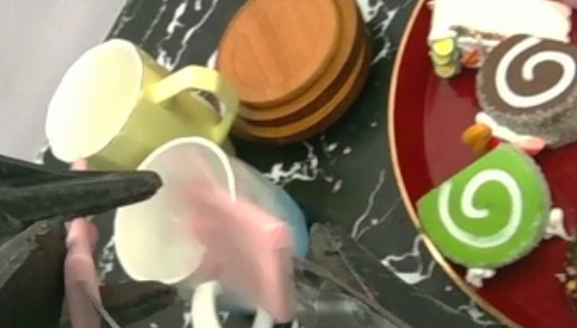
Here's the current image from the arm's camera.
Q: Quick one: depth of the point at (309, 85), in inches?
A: 17.9 in.
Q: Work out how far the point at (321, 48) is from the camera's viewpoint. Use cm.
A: 45.7 cm.
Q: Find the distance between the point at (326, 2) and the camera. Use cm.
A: 46.9 cm.
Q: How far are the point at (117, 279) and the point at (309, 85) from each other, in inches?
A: 8.2 in.
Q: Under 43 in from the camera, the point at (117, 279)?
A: Yes.
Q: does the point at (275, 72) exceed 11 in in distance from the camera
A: Yes.
